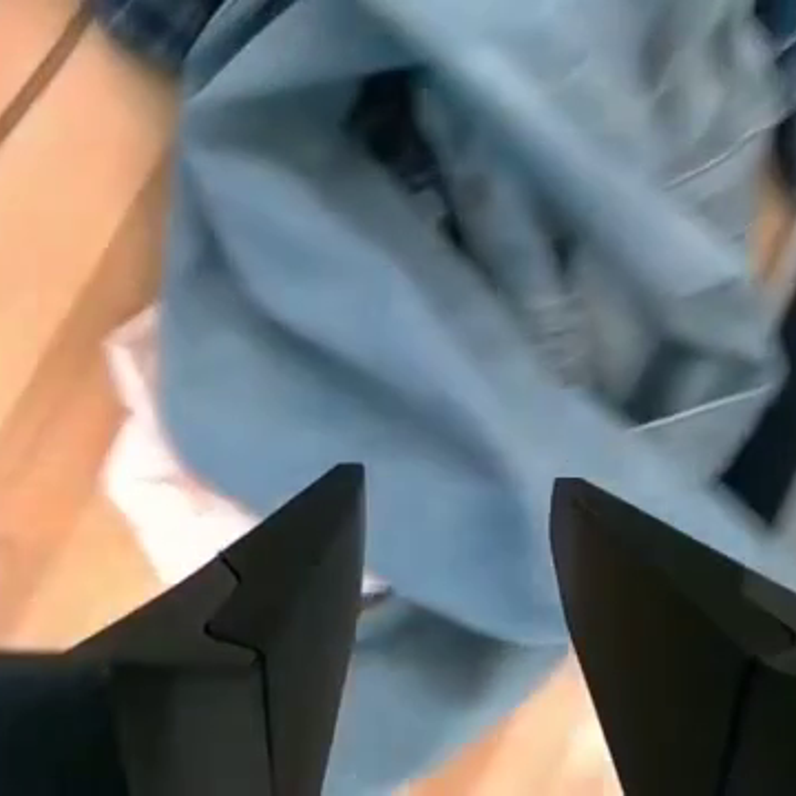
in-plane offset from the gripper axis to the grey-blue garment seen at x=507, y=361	right 3.1 cm, down 2.4 cm
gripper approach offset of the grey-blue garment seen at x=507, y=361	15.8 cm
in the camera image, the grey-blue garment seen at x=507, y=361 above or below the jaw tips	above
